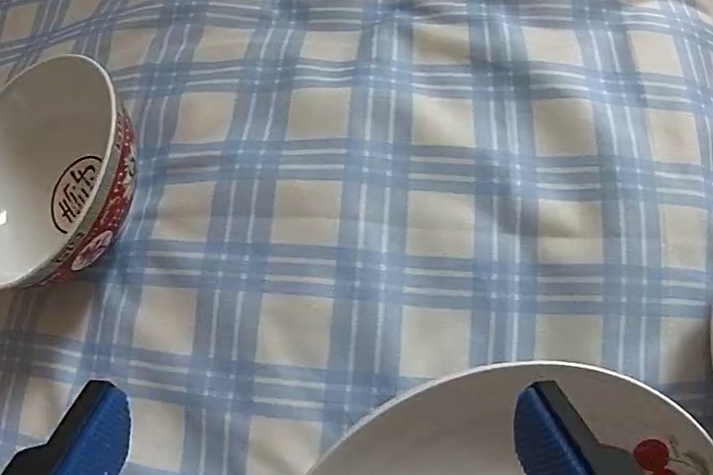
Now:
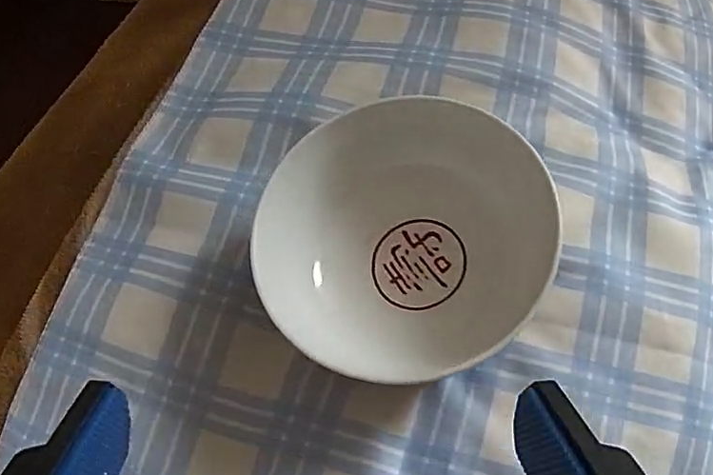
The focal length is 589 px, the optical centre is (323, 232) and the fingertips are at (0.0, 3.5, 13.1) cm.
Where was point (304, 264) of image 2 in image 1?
out of view
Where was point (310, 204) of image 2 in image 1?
out of view
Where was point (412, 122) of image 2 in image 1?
[39, 84]
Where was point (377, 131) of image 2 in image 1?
[21, 99]
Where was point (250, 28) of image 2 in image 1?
out of view
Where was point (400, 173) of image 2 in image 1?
[46, 126]
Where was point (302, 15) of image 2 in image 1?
[27, 21]
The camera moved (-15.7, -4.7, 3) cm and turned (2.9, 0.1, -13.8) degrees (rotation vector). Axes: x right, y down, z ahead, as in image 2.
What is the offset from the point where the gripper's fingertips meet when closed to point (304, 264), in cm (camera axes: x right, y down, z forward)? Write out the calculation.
Same point in image 1: out of view, so can't triangulate
Depth by eye ≈ 23.3 cm
Right of the camera = (x − centre x) × depth ÷ focal length = (304 − 323) × 23.3 ÷ 589 = -0.8 cm
Down from the camera = (y − centre y) × depth ÷ focal length = (264 − 232) × 23.3 ÷ 589 = 1.3 cm
From the fingertips = (right, down, depth) − fingertips = (-0.8, 1.3, 23.3) − (0.0, 3.5, 13.1) = (-0.8, -2.2, 10.2) cm
Is that point where the fingertips would close? no
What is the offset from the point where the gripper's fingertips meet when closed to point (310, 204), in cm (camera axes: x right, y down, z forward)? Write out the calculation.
Same point in image 1: out of view, so can't triangulate
Depth by eye ≈ 24.0 cm
Right of the camera = (x − centre x) × depth ÷ focal length = (310 − 323) × 24.0 ÷ 589 = -0.5 cm
Down from the camera = (y − centre y) × depth ÷ focal length = (204 − 232) × 24.0 ÷ 589 = -1.1 cm
From the fingertips = (right, down, depth) − fingertips = (-0.5, -1.1, 24.0) − (0.0, 3.5, 13.1) = (-0.5, -4.6, 10.9) cm
Is that point where the fingertips would close? no
